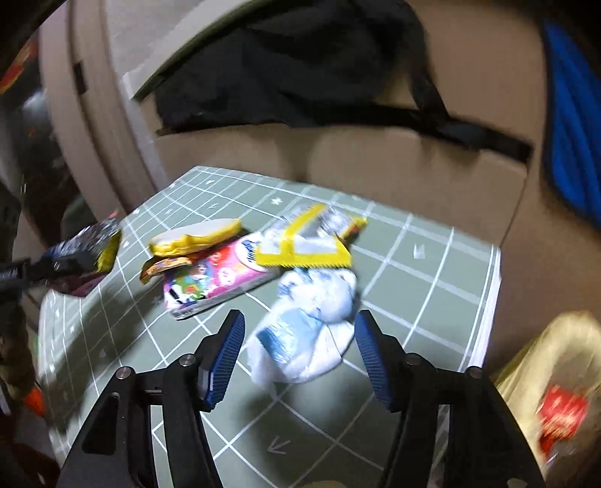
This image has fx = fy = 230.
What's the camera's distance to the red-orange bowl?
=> Not in view
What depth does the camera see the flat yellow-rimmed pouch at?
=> Approximately 0.198 m
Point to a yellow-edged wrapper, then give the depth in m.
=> (301, 248), 0.182 m
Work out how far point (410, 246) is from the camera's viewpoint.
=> Approximately 0.207 m
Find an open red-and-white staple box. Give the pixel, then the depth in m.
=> Not in this picture
